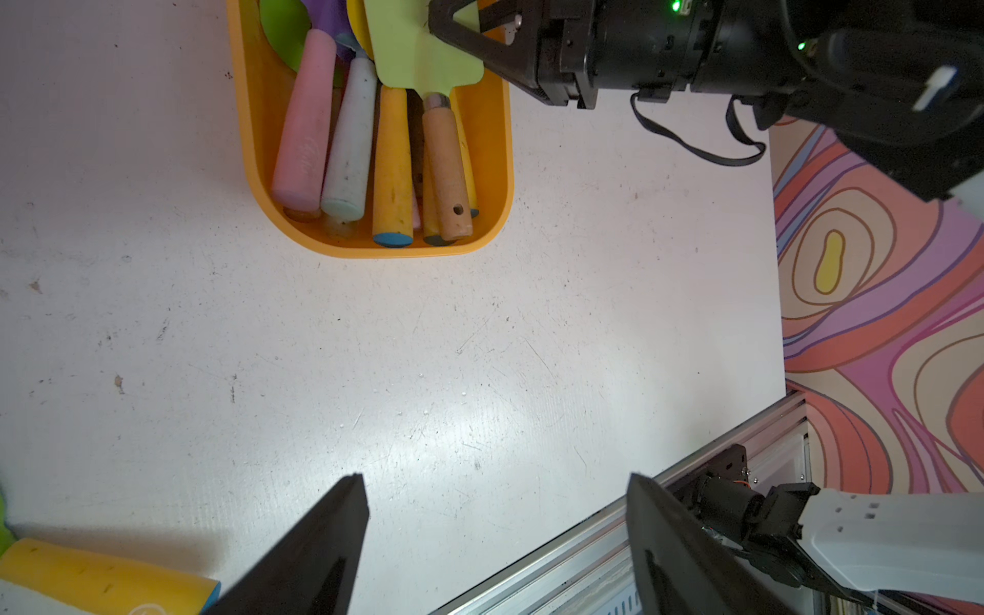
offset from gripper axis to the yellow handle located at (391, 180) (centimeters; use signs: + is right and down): (-6, -5)
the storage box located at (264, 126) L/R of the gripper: left
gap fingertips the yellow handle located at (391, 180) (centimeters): 19
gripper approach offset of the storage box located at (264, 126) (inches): 7
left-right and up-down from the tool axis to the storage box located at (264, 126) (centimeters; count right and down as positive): (-14, -8)
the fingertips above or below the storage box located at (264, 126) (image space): below
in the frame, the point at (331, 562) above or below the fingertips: below
